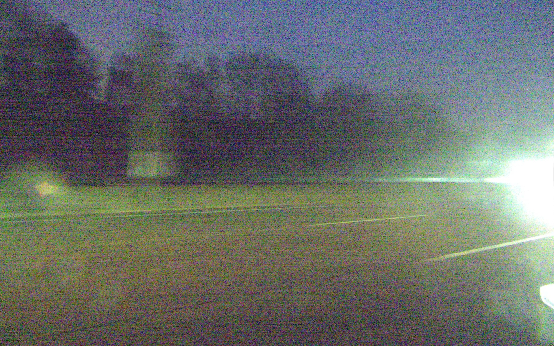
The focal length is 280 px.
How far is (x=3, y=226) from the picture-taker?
720 centimetres

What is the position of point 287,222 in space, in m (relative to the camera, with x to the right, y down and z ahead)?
(0.25, 1.37, 8.55)

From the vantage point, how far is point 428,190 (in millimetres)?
19940

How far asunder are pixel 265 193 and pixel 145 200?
5222mm

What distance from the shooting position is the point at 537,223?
926 cm

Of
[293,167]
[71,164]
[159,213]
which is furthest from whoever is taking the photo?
[293,167]

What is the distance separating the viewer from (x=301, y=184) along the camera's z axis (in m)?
14.7

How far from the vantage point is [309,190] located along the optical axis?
585 inches

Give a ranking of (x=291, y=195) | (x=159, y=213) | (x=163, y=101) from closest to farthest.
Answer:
(x=159, y=213) < (x=163, y=101) < (x=291, y=195)

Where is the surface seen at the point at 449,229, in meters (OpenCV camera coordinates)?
(4.81, 1.47, 8.00)

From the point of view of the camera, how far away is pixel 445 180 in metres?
24.4

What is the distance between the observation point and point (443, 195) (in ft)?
67.5

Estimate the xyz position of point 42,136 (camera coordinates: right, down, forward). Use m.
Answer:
(-27.58, -4.37, 33.15)

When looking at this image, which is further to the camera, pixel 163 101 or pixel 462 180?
pixel 462 180

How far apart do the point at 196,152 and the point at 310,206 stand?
3335cm

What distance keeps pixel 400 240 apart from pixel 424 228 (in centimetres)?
186

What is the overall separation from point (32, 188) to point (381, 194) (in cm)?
1665

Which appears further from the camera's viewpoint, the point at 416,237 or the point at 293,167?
the point at 293,167

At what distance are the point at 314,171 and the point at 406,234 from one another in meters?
41.0

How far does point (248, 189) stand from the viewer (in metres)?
13.2

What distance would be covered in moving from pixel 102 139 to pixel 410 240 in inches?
1612

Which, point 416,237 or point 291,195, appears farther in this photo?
point 291,195

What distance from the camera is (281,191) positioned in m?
14.0
